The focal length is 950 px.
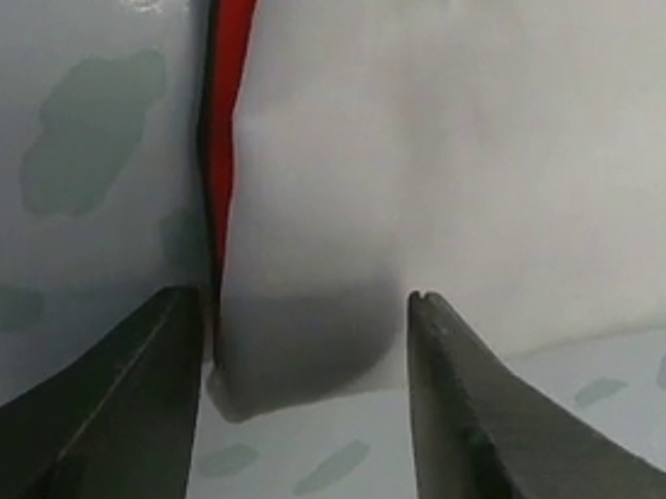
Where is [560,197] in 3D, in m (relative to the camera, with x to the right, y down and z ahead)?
(0.039, -0.009, 0.162)

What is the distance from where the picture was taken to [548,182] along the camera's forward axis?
0.524ft

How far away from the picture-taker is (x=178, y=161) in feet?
0.46

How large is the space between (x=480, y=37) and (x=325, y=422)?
0.260 ft

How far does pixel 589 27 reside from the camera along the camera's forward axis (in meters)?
0.15

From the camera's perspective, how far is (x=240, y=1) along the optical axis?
0.414 ft

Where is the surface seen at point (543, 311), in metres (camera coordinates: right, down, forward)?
(0.038, 0.011, 0.171)

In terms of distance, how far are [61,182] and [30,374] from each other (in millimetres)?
32

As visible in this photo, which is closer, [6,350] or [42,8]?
[42,8]

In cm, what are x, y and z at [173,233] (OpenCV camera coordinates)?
(-2.5, -0.3, 14.7)

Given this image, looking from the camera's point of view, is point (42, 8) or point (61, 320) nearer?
point (42, 8)

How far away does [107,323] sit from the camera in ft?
0.49

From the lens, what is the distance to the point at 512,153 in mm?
154

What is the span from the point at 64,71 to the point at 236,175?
2.7 centimetres

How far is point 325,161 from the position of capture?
13.6cm

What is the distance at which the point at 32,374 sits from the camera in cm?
14.7

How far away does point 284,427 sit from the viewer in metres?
0.18

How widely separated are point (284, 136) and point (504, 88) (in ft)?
0.13

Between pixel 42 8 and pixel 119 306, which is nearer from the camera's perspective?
pixel 42 8

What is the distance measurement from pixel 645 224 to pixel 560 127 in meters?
0.03

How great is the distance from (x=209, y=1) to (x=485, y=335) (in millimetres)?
76
